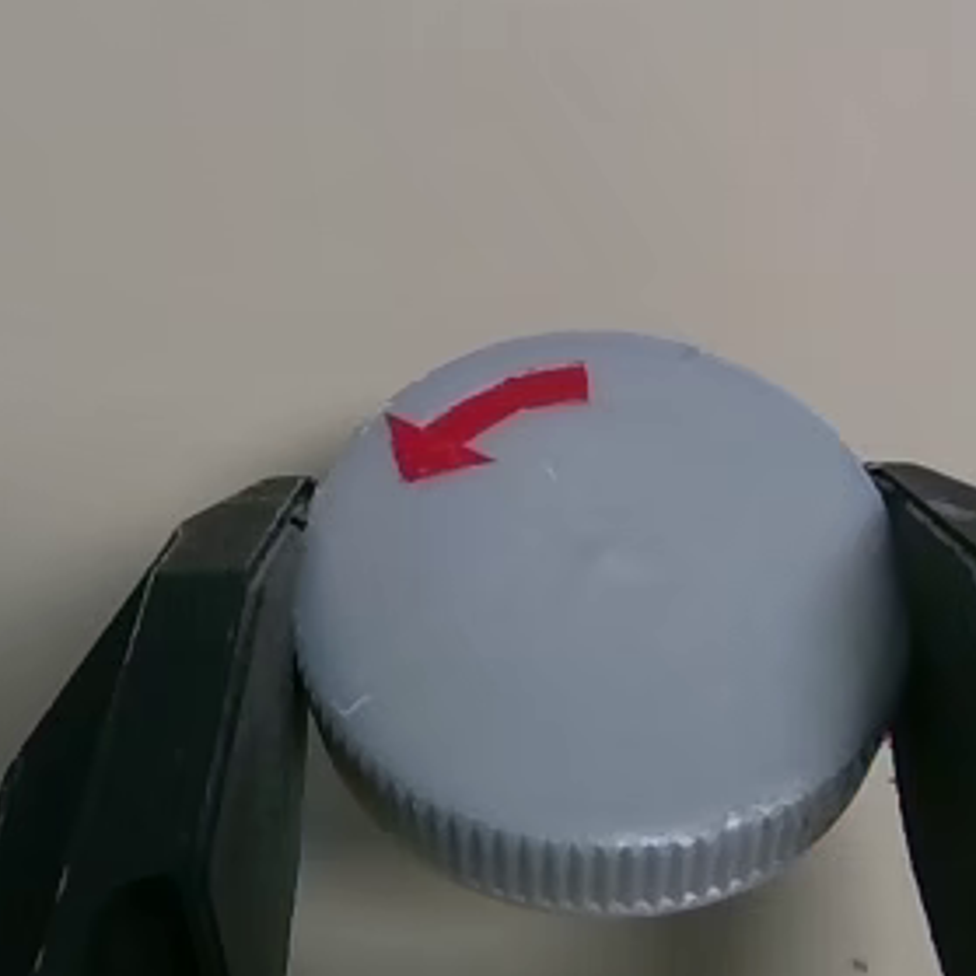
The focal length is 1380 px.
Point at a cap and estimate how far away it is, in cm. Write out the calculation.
Location: (599, 617)
Endpoints: (295, 624), (900, 624)
Span in the image = 900 − 295 = 605 px
Actual span ≈ 4.8 cm
Depth = focal length × actual span ÷ span in the image = 1380 × 4.8 ÷ 605 = 10.9 cm
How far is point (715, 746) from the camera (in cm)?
10.1
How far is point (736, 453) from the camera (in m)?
0.12
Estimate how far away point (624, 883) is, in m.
0.10
